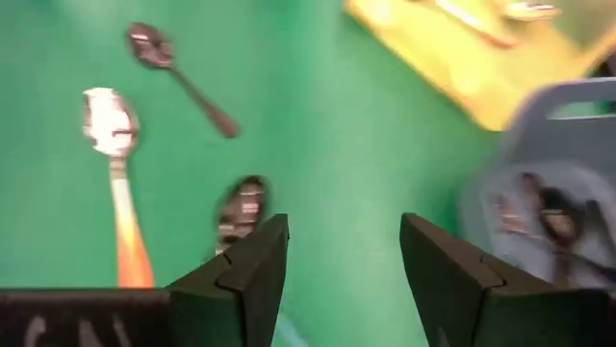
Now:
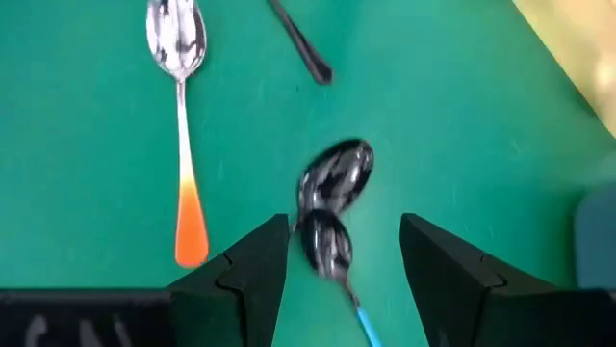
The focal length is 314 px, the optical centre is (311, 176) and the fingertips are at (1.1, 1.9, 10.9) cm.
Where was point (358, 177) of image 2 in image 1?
[256, 207]
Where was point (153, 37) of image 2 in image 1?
[85, 129]
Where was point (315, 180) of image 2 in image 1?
[226, 215]
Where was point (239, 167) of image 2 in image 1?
[169, 216]
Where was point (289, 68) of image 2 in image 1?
[202, 131]
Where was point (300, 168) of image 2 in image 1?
[218, 207]
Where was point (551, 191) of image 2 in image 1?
[435, 183]
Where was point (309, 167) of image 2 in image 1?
[223, 205]
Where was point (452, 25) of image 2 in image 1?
[334, 70]
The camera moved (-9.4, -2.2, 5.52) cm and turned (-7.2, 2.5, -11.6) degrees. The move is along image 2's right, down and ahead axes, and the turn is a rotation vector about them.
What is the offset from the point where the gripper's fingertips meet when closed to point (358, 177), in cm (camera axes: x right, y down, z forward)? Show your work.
Match in image 1: (256, 207)
Lens distortion: small
Corrected for the turn = (256, 207) rotated by (7.2, -2.5, 11.6) degrees = (241, 155)
Shift in x = 241 - 358 = -117 px
Pixels from centre = 241 - 311 = -70 px
Depth = (focal length · move right - pixels from centre · move ahead) / shift = (314 · (-9.4) - (-70) · 5.52) / (-117) = (-2951.6 - (-386.4)) / (-117) = -2565.2 / (-117) = 21.9 cm
Right of the camera = (x - centre x) · depth / focal length = (358 - 311) · 21.9 / 314 = 3.3 cm
Down from the camera = (y - centre y) · depth / focal length = (177 - 176) · 21.9 / 314 = 0.1 cm
From the fingertips = (right, down, depth) - fingertips = (3.3, 0.1, 21.9) - (1.1, 1.9, 10.9) = (2.2, -1.8, 11.0) cm
Would closing now pinch that exact spot? no
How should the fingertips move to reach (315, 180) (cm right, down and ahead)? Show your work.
Match in image 1: (226, 215)
Lens distortion: small
Corrected for the turn = (226, 215) rotated by (7.2, -2.5, 11.6) degrees = (209, 156)
Shift in x = 209 - 315 = -106 px
Pixels from centre = 209 - 311 = -102 px
Depth = (focal length · move right - pixels from centre · move ahead) / shift = (314 · (-9.4) - (-102) · 5.52) / (-106) = (-2951.6 - (-563.04)) / (-106) = -2388.56 / (-106) = 22.5 cm
Right of the camera = (x - centre x) · depth / focal length = (315 - 311) · 22.5 / 314 = 0.3 cm
Down from the camera = (y - centre y) · depth / focal length = (180 - 176) · 22.5 / 314 = 0.3 cm
From the fingertips = (right, down, depth) - fingertips = (0.3, 0.3, 22.5) - (1.1, 1.9, 10.9) = (-0.8, -1.6, 11.6) cm
Would closing now pinch that exact spot? no
